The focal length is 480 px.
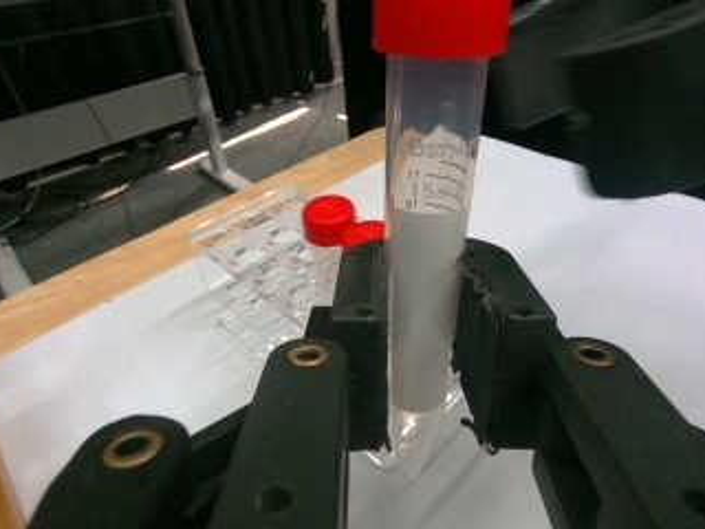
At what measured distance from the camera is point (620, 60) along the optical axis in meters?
0.063

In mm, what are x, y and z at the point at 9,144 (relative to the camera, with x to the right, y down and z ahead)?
(-969, -341, 1400)

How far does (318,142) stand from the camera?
2.055m

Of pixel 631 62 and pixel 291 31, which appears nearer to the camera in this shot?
pixel 631 62

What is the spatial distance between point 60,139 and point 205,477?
66.97 inches

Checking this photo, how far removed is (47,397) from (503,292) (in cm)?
30.2

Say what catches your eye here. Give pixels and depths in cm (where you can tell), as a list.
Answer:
- clear plastic rack (254, 258)
- red cap (441, 27): 6.4 cm

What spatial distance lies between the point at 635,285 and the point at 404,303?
11.85 inches

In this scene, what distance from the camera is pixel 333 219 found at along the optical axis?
0.590 feet

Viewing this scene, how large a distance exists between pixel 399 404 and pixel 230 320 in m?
0.243

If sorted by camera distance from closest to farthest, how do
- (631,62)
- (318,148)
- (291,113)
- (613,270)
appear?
1. (631,62)
2. (613,270)
3. (318,148)
4. (291,113)

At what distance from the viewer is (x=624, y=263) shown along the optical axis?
341mm

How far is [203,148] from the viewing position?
206.5 cm

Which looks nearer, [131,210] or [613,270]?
[613,270]

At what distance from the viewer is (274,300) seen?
0.235 metres

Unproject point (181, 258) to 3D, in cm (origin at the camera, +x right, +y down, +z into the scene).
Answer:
(-14.7, -0.5, 42.2)

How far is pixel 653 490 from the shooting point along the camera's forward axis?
0.044m

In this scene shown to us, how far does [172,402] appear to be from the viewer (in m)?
0.277
